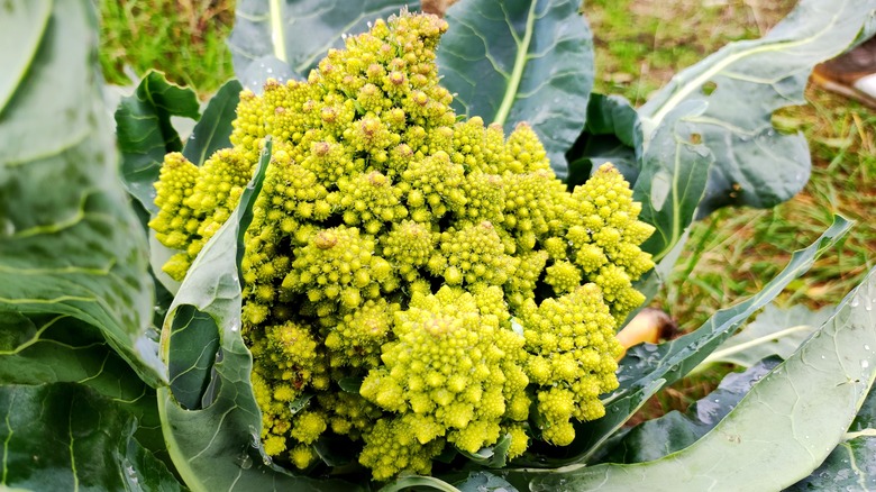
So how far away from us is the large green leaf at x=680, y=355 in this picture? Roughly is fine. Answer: Somewhere near 32 centimeters.
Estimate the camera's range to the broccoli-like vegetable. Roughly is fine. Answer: Roughly 29 centimeters from the viewpoint.
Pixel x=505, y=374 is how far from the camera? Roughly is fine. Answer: It's roughly 28 centimeters from the lens.
